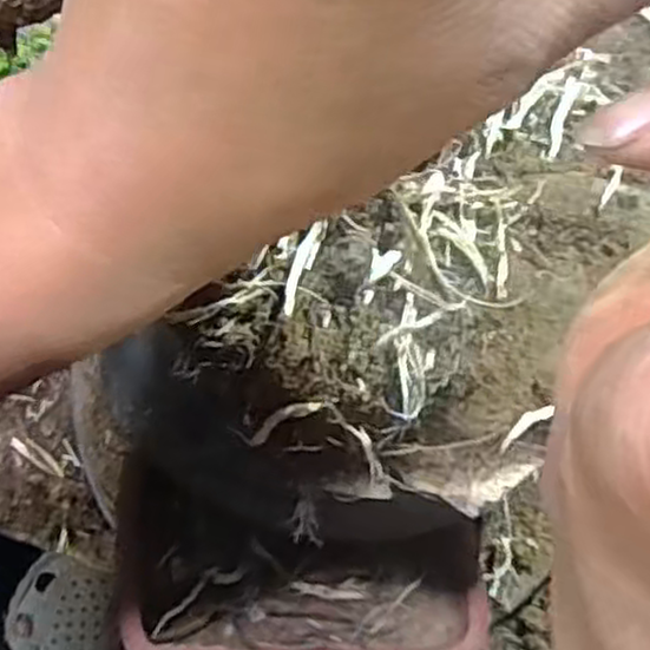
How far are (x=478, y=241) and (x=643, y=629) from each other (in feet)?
0.43

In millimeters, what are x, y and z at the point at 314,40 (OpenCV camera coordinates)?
(-2, -39, 116)

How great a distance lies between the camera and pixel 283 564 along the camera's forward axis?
0.38m

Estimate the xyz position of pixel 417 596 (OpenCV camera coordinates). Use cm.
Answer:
(3.4, 11.0, 38.6)

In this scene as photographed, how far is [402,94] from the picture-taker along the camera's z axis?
5.10 inches

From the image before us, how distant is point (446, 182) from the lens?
0.932 feet

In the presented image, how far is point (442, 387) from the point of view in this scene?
10.44 inches

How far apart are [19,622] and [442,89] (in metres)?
0.69

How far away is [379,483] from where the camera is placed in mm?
271

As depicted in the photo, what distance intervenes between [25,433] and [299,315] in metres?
0.21

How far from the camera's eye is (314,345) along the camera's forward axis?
0.860ft

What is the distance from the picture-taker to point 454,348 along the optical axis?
27.1 centimetres

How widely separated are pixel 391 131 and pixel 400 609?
0.28 m

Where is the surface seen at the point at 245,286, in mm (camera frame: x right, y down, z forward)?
(-25, -13, 265)

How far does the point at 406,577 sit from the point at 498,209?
17.1cm

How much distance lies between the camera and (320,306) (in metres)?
0.27

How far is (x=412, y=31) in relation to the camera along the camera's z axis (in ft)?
0.40
